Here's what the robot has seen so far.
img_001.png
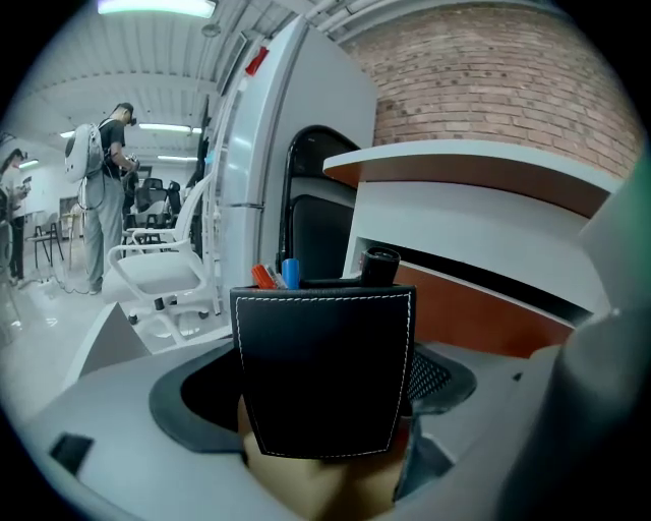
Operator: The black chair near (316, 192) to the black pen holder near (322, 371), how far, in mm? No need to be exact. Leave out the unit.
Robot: 498
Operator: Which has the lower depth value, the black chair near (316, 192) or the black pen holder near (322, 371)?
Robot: black pen holder
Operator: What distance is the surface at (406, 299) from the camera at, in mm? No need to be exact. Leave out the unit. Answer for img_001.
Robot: 82
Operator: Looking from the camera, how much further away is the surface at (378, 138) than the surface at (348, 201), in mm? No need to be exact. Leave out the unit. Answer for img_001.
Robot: 94
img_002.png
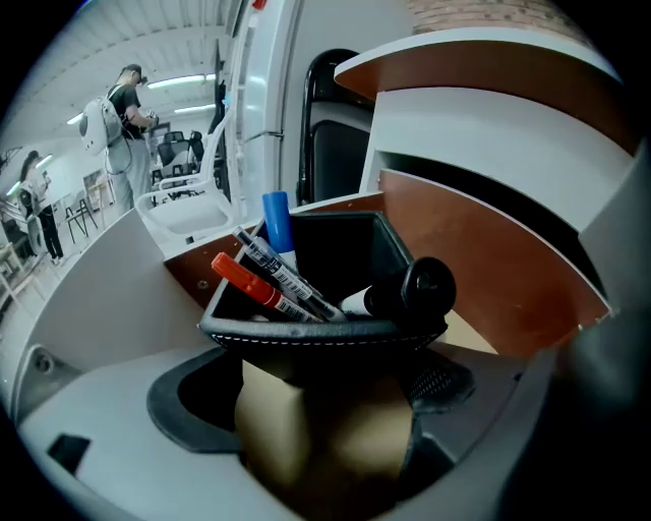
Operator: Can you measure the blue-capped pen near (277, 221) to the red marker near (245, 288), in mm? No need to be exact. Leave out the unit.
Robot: 46
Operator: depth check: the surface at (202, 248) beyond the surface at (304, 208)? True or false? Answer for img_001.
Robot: True.
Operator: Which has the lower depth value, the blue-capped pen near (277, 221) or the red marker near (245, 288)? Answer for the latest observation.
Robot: red marker
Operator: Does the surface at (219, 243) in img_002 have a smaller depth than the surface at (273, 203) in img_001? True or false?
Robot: True.
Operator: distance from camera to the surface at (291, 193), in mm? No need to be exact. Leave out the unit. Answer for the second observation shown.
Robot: 433
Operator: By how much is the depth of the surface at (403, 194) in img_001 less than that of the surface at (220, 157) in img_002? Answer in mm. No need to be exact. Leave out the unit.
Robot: 1211
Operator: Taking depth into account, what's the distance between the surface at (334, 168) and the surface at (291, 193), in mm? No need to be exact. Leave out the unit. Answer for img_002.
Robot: 146
